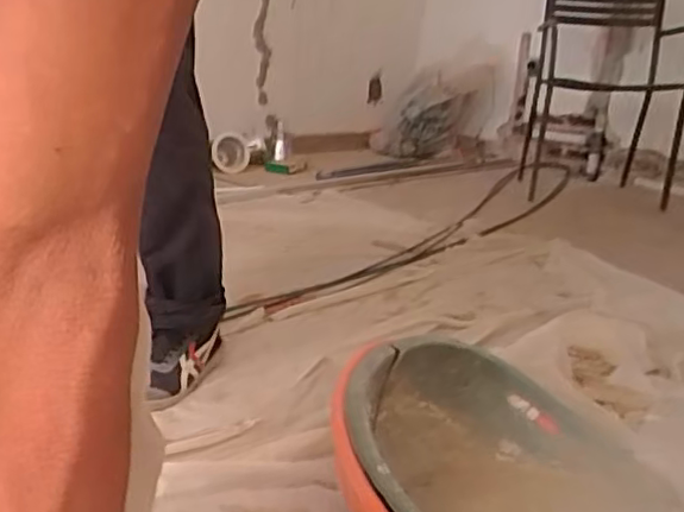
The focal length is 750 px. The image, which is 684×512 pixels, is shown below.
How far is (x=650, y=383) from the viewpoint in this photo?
1.34m

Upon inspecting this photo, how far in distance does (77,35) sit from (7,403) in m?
0.10

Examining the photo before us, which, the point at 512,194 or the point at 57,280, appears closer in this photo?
the point at 57,280

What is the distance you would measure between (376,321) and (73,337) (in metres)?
1.33

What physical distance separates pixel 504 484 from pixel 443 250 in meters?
1.10

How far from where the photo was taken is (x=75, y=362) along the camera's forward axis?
21.2 cm

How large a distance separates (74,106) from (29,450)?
9.8 centimetres

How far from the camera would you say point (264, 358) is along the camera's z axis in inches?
53.32

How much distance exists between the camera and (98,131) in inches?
7.64

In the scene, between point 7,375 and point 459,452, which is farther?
point 459,452

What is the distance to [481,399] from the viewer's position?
110.6cm

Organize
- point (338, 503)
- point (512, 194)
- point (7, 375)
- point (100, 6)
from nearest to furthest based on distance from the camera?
point (100, 6)
point (7, 375)
point (338, 503)
point (512, 194)

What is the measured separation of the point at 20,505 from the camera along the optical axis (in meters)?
0.20

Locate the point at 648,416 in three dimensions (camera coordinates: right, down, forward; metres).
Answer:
(0.468, 0.249, 1.187)

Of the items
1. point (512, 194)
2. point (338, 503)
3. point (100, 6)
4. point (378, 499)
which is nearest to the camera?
point (100, 6)

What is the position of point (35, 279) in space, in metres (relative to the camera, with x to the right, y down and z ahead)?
(-0.090, 0.007, 0.213)

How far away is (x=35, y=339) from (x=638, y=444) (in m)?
1.07

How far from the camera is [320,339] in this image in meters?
1.46

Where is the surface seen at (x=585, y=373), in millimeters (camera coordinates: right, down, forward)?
(447, 221, 1422)

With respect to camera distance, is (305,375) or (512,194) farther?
(512,194)

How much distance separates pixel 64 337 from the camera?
0.21 metres

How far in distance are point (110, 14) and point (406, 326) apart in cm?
136.6

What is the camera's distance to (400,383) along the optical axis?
0.97m
